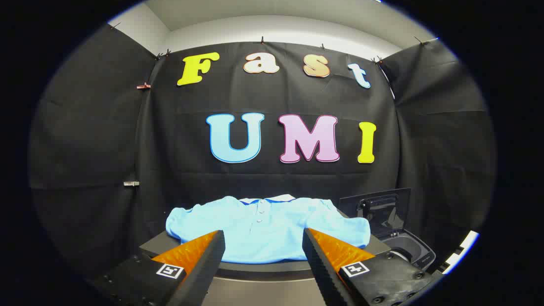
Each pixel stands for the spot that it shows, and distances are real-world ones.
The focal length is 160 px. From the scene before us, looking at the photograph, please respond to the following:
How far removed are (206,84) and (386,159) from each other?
4.361 feet

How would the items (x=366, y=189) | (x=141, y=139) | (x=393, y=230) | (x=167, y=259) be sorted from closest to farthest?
(x=167, y=259), (x=393, y=230), (x=141, y=139), (x=366, y=189)

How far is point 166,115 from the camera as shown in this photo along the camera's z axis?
2.726ft

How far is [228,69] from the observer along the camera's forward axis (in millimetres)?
898

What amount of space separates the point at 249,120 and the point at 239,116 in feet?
0.214

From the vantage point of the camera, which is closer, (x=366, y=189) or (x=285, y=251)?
(x=285, y=251)

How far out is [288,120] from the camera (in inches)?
36.12

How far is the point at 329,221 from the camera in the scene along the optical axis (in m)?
0.261

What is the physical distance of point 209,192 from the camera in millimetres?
842

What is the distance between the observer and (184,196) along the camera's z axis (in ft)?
2.701

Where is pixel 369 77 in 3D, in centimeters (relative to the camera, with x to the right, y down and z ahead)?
(80.2, -73.1, 100.7)

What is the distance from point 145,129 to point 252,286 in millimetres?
1078

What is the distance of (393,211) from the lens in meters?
0.467

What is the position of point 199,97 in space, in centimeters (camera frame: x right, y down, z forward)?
(-43.4, -40.1, 86.4)

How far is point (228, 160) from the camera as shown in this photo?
33.99 inches

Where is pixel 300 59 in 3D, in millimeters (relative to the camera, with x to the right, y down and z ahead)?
(211, -774, 966)

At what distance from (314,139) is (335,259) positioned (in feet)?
2.895

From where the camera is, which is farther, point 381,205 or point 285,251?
point 381,205

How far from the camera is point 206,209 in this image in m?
0.330

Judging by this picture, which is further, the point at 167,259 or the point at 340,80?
the point at 340,80

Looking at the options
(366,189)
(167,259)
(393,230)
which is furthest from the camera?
(366,189)

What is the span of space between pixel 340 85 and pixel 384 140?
1.739ft

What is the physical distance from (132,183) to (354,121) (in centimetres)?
148.5
